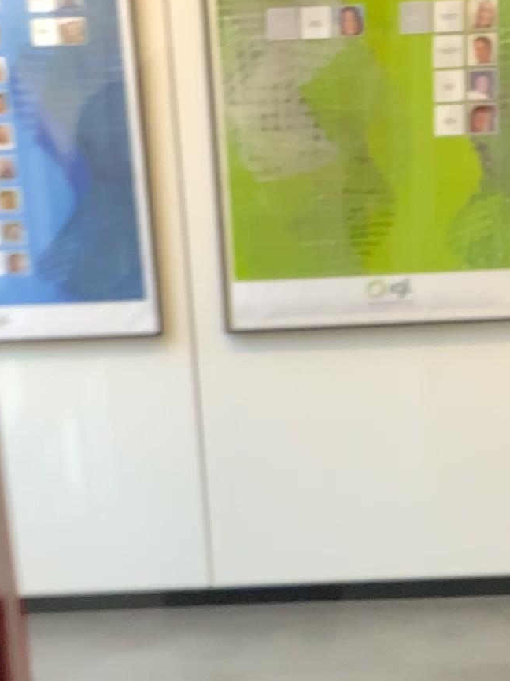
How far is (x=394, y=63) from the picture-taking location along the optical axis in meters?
3.35

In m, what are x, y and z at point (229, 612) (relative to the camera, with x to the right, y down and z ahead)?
(-0.08, 0.79, 3.68)

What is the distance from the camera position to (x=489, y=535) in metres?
3.65

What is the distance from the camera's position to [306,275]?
3410mm

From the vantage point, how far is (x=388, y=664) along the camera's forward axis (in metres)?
3.35

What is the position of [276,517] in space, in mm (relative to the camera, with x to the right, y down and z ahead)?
(62, 511, 3657)

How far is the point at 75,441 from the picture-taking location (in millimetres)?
3628

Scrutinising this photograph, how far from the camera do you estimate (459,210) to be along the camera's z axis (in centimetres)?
339

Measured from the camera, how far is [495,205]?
133 inches

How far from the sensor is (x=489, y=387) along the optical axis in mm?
3530

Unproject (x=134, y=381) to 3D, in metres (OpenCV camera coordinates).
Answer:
(-0.33, 0.12, 3.57)

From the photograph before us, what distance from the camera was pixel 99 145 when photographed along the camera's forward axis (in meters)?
3.45
